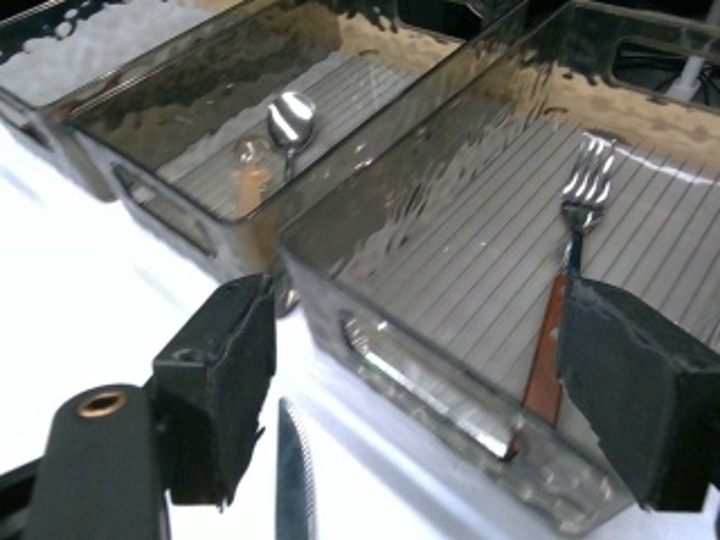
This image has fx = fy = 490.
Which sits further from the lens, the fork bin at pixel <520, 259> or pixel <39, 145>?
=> pixel <39, 145>
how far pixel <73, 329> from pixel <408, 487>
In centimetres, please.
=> 20.5 centimeters
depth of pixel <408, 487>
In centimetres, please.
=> 20.5 centimeters
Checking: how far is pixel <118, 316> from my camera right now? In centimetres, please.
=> 28.0 centimeters
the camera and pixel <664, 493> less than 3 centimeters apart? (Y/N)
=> N
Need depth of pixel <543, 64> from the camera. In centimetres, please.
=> 31.8 centimeters
